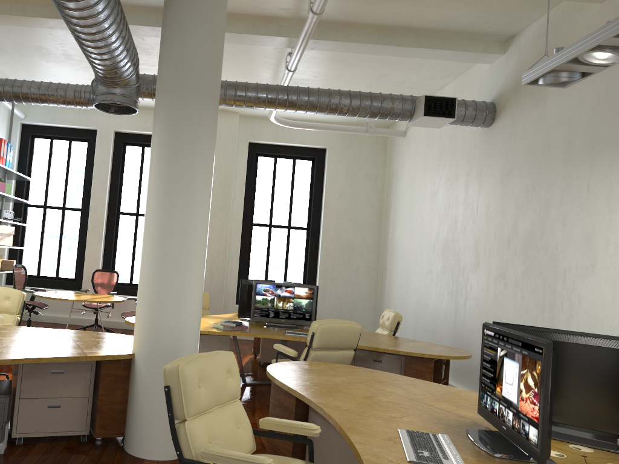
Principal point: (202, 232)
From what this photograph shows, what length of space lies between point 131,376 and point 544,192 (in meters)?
4.54

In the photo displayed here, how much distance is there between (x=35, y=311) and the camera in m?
8.75

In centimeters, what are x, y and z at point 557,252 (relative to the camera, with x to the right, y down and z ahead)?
(346, 20, 523)

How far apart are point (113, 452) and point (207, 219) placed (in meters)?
1.91

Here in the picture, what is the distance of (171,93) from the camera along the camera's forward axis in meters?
4.12

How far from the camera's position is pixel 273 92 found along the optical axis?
6.64m

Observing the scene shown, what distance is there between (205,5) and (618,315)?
417 centimetres

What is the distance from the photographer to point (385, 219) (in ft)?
34.1

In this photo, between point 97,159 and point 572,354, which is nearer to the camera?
point 572,354

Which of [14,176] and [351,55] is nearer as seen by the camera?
[351,55]

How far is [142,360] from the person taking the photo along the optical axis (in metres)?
4.04

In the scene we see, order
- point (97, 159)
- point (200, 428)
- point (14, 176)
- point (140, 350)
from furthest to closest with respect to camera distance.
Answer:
1. point (97, 159)
2. point (14, 176)
3. point (140, 350)
4. point (200, 428)

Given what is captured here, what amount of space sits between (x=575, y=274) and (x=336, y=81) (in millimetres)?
4586

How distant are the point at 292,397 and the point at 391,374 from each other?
36.8 inches

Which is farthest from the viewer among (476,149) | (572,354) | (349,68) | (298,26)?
(349,68)

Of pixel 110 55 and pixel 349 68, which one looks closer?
pixel 110 55

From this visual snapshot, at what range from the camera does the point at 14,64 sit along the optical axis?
8.83 metres

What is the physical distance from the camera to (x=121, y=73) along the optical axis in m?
5.59

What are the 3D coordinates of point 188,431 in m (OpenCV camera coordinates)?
(-0.07, 0.92, 2.49)

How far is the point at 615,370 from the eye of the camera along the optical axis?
2.68 meters

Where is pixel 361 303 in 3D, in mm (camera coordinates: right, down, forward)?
(3134, 1414, 10580)

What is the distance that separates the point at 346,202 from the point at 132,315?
194 inches

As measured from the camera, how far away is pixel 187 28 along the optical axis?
4.12m
